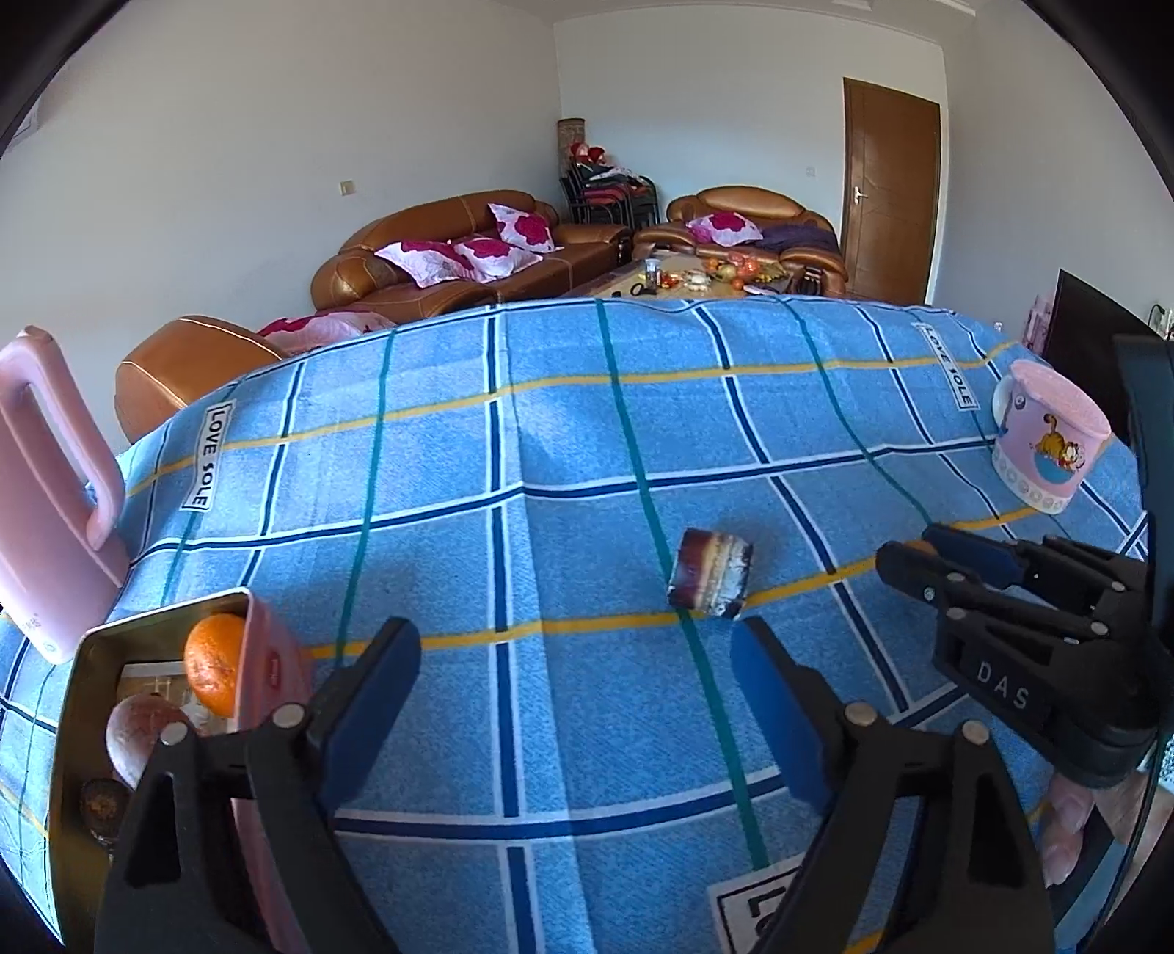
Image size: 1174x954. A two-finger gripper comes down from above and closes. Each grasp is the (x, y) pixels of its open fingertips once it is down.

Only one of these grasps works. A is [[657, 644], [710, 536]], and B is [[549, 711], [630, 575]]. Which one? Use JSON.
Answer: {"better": "A", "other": "misses"}

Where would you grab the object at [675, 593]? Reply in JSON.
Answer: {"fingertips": [[646, 578], [767, 607]]}

